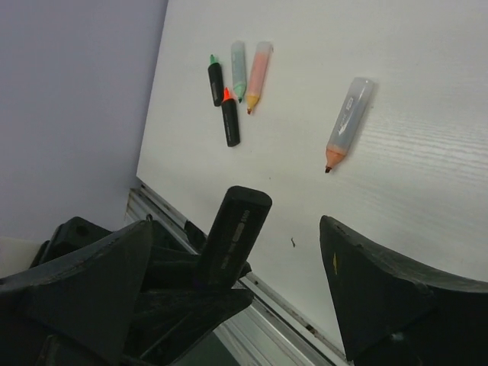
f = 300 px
the black highlighter at (245, 207) - width - 2.5cm
the black highlighter at (245, 207) depth (from camera) - 15.1cm
